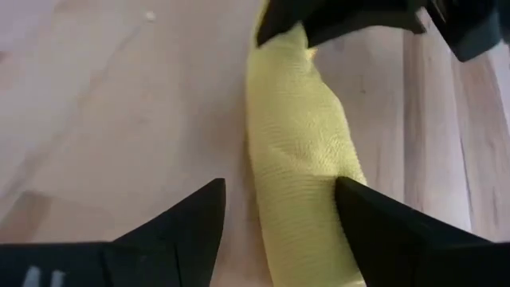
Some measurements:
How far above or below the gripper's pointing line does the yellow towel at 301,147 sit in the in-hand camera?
up 1.7 cm
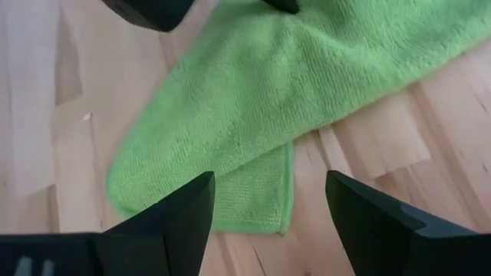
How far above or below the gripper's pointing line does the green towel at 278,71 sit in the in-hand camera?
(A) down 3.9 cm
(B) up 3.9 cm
(B) up 3.9 cm
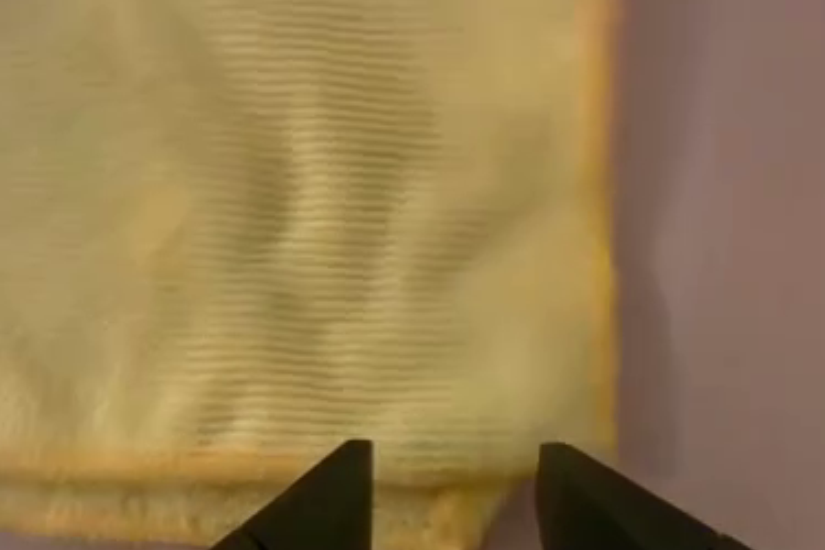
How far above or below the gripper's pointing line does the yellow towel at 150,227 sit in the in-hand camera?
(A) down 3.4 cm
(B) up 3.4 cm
(B) up 3.4 cm
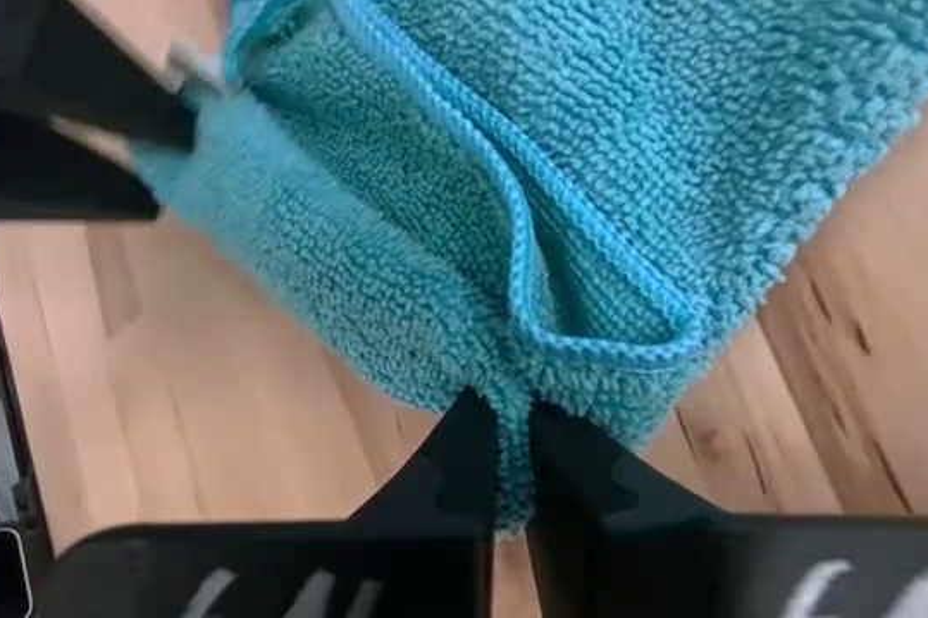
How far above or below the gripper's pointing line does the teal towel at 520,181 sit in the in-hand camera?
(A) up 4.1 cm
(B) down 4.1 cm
(A) up 4.1 cm
